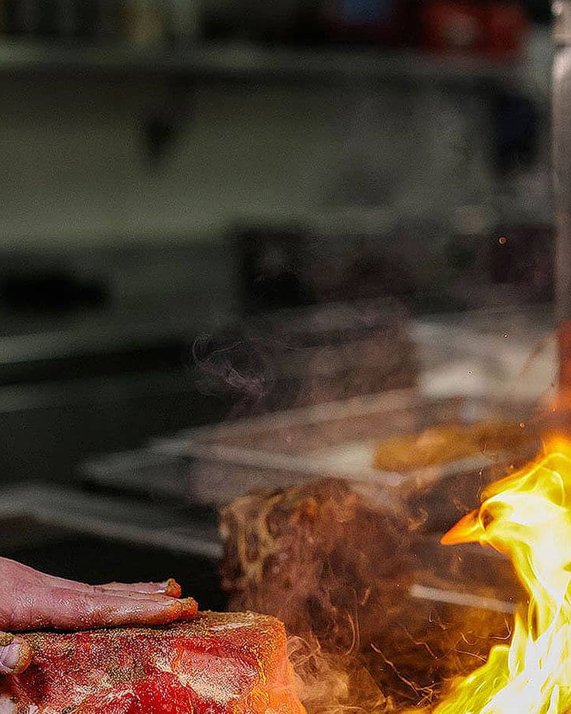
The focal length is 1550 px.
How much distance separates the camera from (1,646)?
5.06 ft

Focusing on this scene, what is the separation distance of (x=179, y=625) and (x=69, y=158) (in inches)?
170

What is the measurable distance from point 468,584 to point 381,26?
4229mm

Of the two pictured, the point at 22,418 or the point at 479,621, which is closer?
the point at 479,621

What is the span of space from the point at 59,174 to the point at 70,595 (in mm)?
4268

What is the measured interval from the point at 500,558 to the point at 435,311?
3173 mm

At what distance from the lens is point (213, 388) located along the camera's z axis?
16.6 feet

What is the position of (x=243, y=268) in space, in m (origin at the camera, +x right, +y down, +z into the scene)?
(-0.16, -0.33, 5.72)

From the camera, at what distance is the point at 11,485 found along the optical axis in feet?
14.4

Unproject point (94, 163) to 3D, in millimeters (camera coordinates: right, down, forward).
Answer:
(-720, -729, 5856)

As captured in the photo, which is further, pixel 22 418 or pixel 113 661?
pixel 22 418

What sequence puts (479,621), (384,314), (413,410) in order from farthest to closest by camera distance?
(384,314) → (413,410) → (479,621)

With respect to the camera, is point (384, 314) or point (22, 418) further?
point (384, 314)

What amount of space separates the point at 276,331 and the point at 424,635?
2.65 metres

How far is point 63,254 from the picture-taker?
5630 mm

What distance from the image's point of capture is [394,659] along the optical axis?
1.95 meters

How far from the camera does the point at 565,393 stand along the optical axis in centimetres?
218

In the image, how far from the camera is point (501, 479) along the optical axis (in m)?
2.08

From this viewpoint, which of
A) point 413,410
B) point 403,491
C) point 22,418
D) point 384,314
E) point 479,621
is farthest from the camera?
point 384,314

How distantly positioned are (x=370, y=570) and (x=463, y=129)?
5061 millimetres

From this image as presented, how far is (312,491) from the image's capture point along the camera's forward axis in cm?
213

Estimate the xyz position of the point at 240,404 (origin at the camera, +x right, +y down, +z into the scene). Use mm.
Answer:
(-107, 112, 3647)

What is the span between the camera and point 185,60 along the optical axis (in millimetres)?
5295
